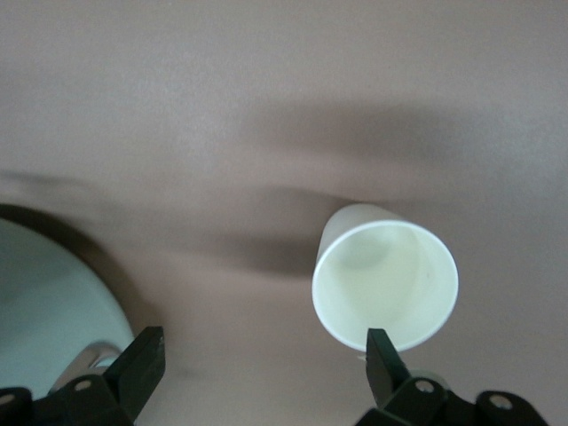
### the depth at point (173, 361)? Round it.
30 centimeters

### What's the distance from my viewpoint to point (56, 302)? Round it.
21 centimeters

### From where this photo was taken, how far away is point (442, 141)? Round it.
24 centimeters

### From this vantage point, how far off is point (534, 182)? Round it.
25 centimeters

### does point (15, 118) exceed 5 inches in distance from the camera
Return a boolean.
true

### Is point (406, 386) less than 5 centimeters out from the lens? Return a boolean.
false

